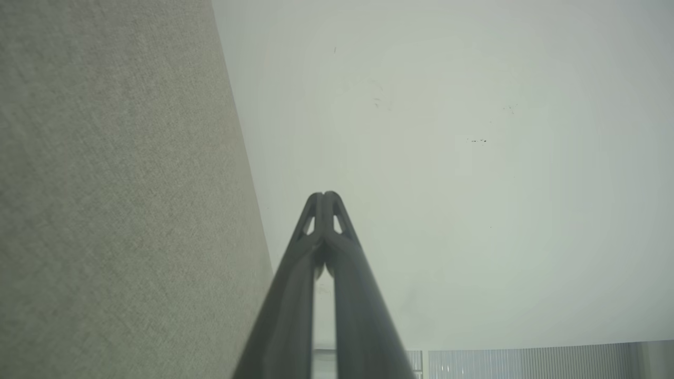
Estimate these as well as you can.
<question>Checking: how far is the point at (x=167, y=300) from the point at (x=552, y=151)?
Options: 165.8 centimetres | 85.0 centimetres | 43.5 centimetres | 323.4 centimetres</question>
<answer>85.0 centimetres</answer>
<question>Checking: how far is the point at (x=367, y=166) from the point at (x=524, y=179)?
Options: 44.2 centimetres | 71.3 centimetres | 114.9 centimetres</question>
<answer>44.2 centimetres</answer>
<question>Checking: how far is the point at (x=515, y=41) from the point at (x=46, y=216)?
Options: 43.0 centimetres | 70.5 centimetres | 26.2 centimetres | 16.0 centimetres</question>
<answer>70.5 centimetres</answer>
